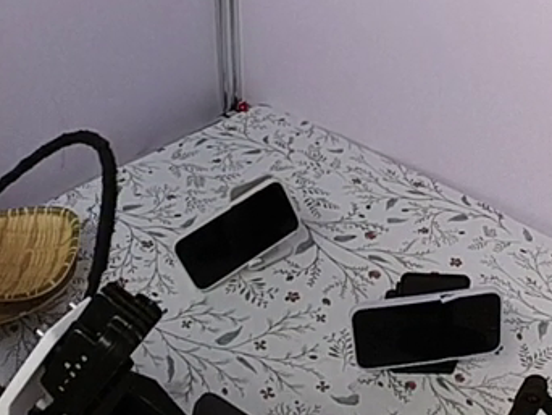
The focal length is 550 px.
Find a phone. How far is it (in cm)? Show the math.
Location: (260, 218)
Edge pixels: (184, 269), (289, 200)
Size in pixels = √((289 - 184)² + (269 - 200)²) = 126 px
Real size ≈ 14.6 cm
Depth = focal length · real size / size in pixels = 550 · 14.6 / 126 = 63.7 cm
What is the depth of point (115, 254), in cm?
68.2
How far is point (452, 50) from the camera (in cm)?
71.4
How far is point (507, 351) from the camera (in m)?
0.551
